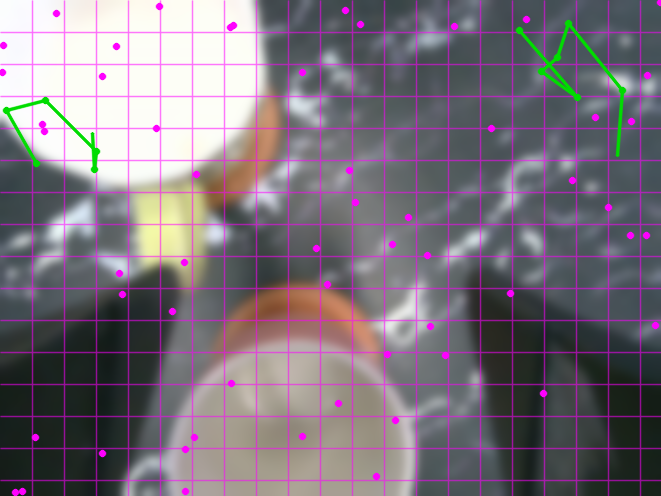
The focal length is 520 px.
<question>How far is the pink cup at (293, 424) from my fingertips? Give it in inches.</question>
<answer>6.1 in.</answer>
